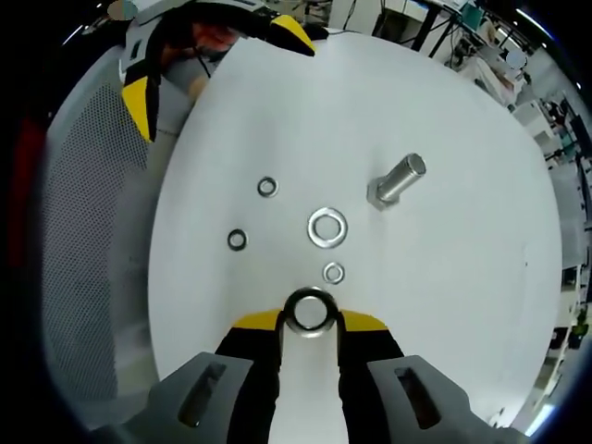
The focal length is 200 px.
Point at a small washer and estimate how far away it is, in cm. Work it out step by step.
Position in the image: (321, 242)
Edges: (327, 207), (327, 248)
Size in the image = 248 - 207 = 41 px
Physical size: about 3.6 cm
Depth = focal length * physical size / size in the image = 200 * 3.6 / 41 = 17.6 cm
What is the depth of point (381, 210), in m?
0.17
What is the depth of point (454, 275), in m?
0.17
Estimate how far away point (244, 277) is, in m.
0.16
